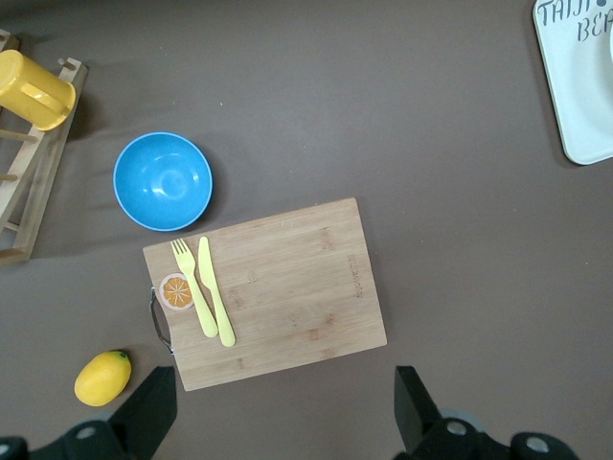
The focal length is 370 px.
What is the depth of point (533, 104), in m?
0.560
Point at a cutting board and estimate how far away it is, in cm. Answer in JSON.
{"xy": [294, 273], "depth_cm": 56.5}
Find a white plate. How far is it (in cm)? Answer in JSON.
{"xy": [573, 28], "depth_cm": 54.9}
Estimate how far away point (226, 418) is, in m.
0.599
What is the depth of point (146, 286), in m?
0.573
